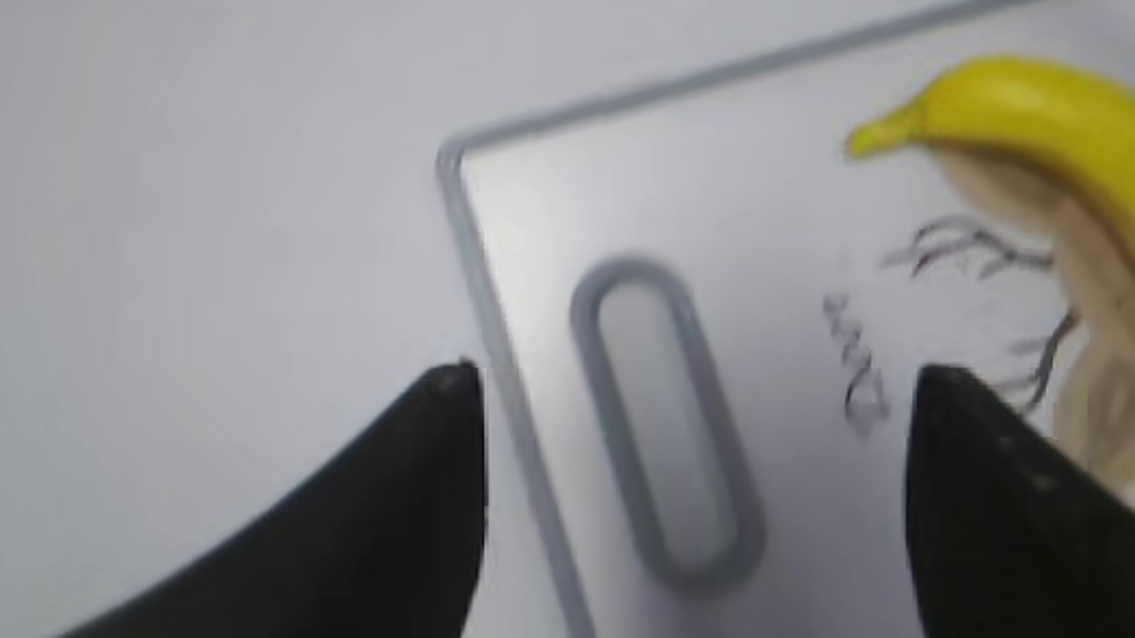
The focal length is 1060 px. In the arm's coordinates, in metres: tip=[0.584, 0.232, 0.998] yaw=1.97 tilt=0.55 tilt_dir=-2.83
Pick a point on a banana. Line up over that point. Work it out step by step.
Banana: pixel (1058, 117)
Going straight down, the gripper lands at: (644, 394)
Gap right in the image ~ 0.126 m
Gap up in the image ~ 0.087 m
Image right, in the arm's axes = (cos(yaw), sin(yaw)) = (cos(1.97), sin(1.97)) = (-0.389, 0.921)
Image up, in the arm's axes = (-sin(yaw), cos(yaw)) = (-0.921, -0.389)
Move = gap right * image right + gap up * image up = 0.126 * (-0.389, 0.921) + 0.087 * (-0.921, -0.389) = (-0.129, 0.082) m
Target = tip + move = (0.584, 0.232) + (-0.129, 0.082) = (0.455, 0.314) m
Distance to move = sqrt((-0.129)**2 + 0.082**2) = 0.153 m
Already lined up (within 0.02 m)? 0.153 >= 0.02, so no
